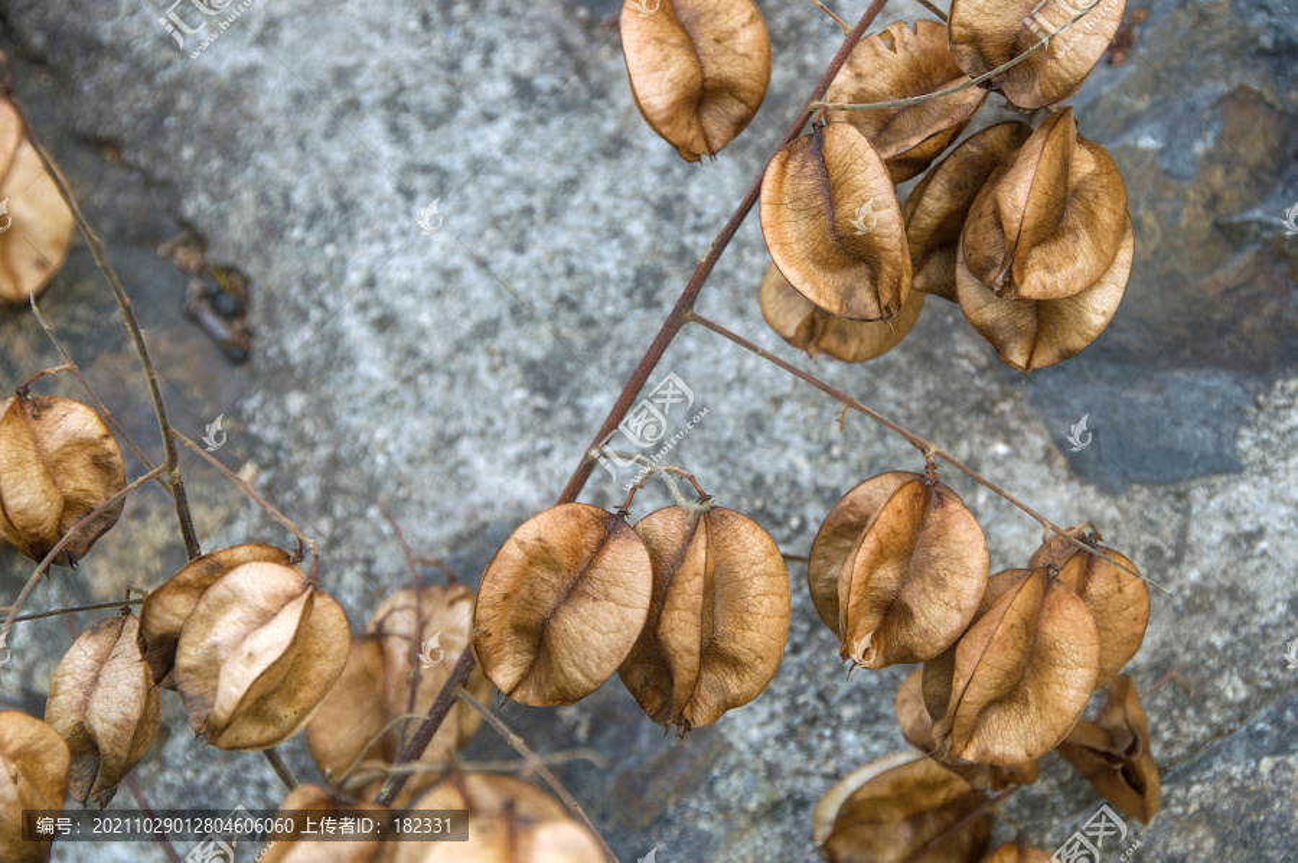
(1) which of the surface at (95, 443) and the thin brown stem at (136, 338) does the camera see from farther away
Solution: the surface at (95, 443)
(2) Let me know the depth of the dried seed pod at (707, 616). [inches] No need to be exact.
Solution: 8 in
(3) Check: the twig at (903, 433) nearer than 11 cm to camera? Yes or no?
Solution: no
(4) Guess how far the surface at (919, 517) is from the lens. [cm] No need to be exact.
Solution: 22 cm
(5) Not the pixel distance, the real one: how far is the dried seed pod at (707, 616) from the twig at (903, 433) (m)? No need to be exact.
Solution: 0.05 m
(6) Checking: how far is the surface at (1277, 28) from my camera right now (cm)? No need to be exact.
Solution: 30 cm
